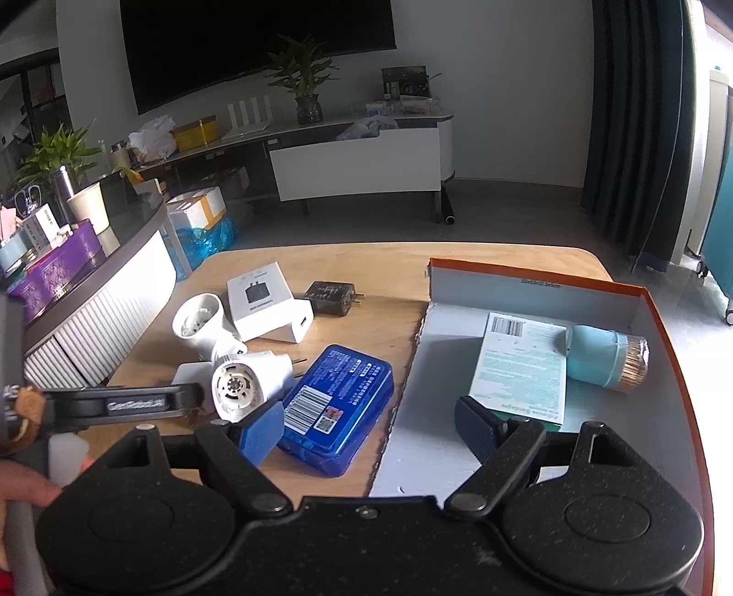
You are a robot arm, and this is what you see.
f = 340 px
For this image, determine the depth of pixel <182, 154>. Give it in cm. 121.4 centimetres, roughly.
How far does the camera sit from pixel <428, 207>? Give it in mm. The depth is 1397 millimetres.
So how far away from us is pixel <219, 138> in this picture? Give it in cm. 132.7 centimetres.
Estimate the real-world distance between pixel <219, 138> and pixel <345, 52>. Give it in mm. About 700 millimetres.
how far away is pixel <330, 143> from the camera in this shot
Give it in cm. About 102.7 centimetres.
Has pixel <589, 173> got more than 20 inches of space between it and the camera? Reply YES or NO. YES
